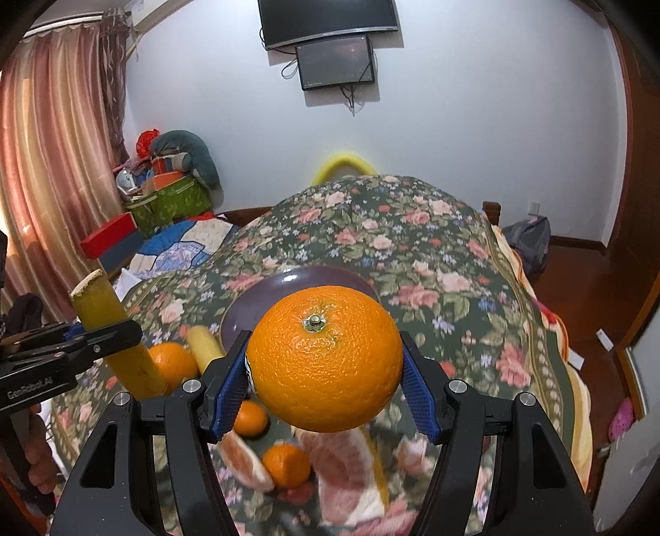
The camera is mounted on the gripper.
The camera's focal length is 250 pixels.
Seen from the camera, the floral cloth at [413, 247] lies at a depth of 43cm.
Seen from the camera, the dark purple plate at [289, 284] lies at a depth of 36cm.
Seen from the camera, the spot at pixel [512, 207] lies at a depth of 126cm.
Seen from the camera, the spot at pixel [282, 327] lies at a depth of 9cm.
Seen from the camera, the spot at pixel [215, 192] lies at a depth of 169cm.
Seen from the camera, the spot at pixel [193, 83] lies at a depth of 120cm.
